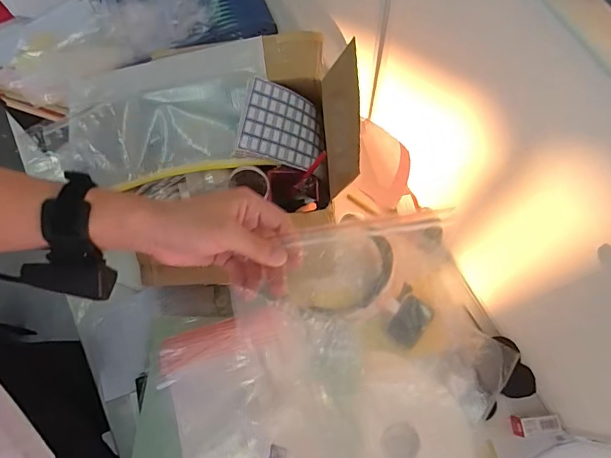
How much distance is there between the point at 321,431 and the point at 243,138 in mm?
417

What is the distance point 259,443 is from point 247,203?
0.35 m

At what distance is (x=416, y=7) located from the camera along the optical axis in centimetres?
53.0

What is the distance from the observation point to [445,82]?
1.801 ft

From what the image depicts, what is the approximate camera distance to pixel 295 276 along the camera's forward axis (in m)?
0.71

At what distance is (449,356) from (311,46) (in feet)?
1.69

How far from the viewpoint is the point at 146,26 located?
879 millimetres

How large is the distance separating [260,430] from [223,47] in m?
0.58

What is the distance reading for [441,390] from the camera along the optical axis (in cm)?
60.8

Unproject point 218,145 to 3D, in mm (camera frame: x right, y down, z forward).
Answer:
(-136, -129, 677)

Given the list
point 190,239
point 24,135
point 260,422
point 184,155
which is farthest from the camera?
point 24,135

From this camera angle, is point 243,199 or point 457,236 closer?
point 243,199

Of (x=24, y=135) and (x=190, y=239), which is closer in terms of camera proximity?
(x=190, y=239)

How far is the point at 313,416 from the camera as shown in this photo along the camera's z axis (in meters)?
0.58

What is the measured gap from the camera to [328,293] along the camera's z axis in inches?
27.80

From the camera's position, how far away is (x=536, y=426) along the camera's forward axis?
0.61 meters

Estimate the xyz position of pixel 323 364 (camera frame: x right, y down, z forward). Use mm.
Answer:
(24, 185, 591)

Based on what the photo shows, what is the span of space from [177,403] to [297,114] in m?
0.44

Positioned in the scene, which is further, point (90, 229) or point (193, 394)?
point (193, 394)

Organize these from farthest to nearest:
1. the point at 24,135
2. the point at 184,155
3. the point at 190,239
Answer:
the point at 24,135 → the point at 184,155 → the point at 190,239

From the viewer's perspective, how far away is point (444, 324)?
2.193 ft

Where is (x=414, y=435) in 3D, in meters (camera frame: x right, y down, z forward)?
(0.146, 0.278, 0.583)

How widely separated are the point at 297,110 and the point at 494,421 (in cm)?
56.2
